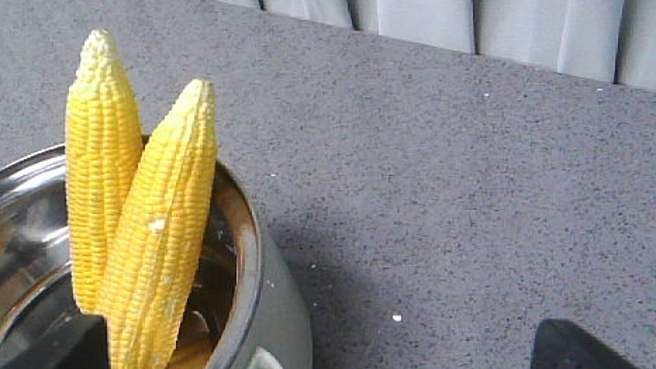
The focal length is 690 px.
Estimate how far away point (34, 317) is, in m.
0.470
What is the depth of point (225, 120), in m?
0.651
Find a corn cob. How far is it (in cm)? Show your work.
Location: (154, 255)
Edge pixels: (120, 220), (202, 243)
Span in the image = sqrt((202 - 120)**2 + (243 - 220)**2) = 85 px
Actual span ~ 4.6 cm
Distance = focal length * actual span / span in the image = 690 * 4.6 / 85 = 37.3 cm
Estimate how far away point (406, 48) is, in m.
0.670
